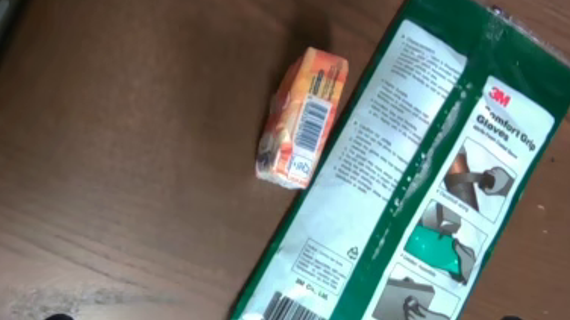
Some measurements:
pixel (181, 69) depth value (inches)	12.1
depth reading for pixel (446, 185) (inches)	12.7
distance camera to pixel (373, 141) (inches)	12.5
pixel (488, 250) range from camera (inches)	13.3
